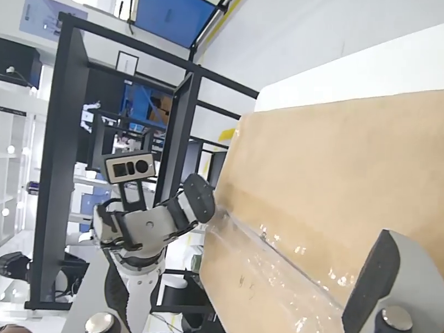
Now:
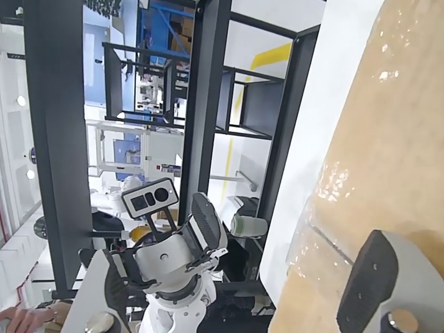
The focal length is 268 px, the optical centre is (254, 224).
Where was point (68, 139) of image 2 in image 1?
[61, 178]
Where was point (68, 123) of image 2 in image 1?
[63, 166]
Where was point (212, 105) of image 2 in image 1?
[179, 162]
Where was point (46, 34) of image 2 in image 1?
[63, 103]
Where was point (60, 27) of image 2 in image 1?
[72, 98]
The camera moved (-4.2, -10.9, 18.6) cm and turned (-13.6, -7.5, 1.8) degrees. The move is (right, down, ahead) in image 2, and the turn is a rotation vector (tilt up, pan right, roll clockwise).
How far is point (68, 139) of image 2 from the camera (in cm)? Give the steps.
Match in image 1: (61, 178)
Lens distortion: too large to triangulate
Estimated depth ≈ 62.7 cm
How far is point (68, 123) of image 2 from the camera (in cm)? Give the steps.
Match in image 1: (63, 166)
Lens distortion: too large to triangulate
Estimated depth ≈ 61.4 cm
